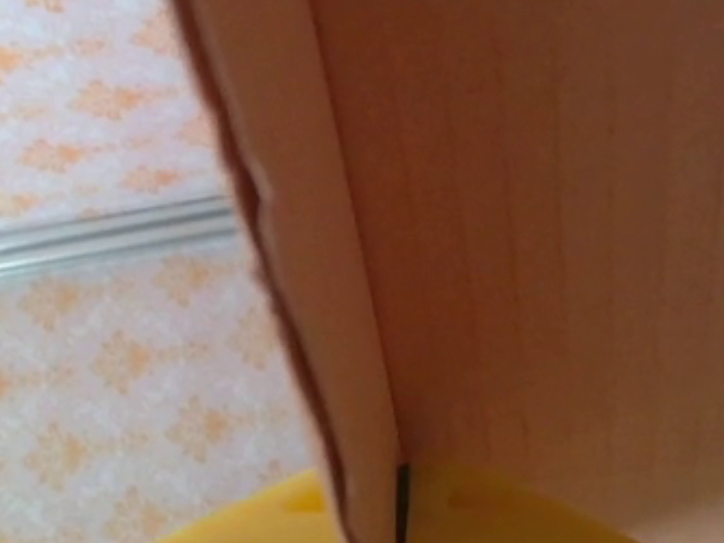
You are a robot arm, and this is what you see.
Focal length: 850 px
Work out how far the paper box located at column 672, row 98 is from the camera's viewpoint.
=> around 73 mm
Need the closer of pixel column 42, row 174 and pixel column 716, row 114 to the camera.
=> pixel column 716, row 114
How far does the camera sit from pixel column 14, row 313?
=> around 807 mm
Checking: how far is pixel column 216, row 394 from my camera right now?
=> around 788 mm
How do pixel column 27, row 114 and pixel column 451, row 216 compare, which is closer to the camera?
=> pixel column 451, row 216
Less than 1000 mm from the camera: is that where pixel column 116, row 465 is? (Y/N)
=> Y
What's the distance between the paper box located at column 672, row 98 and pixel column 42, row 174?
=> around 704 mm
